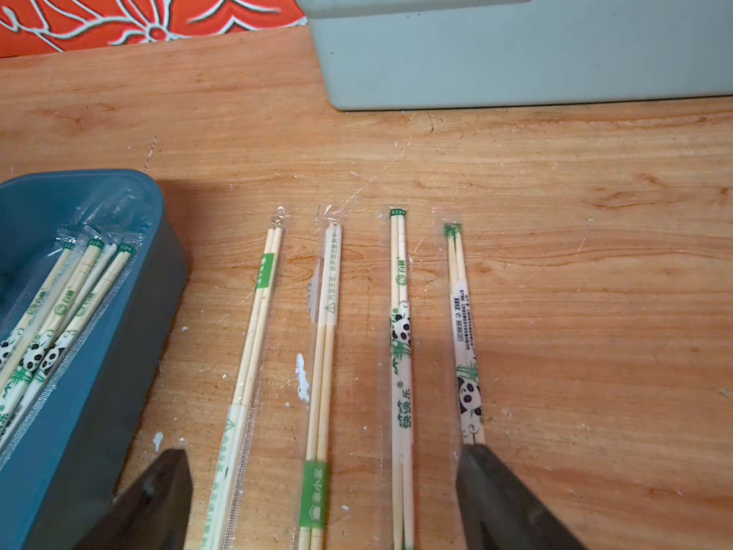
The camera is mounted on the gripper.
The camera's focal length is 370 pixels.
Prompt: how far away is the spot at (682,427) from the camera in this shot
Give it in cm. A rough figure will do. Return JSON.
Response: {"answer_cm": 21}

Prompt: how far away is the worktop at (609,276) from the camera in this shot
Give it in cm. A rough figure will do. Return JSON.
Response: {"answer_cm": 25}

Prompt: how far away is the spot at (729,227) from the camera in this shot
Give it in cm. A rough figure will do. Return JSON.
Response: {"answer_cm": 26}

Prompt: how far away is the spot at (530,359) from the camera in this shot
Give it in cm. A rough figure will do. Return JSON.
Response: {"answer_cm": 23}

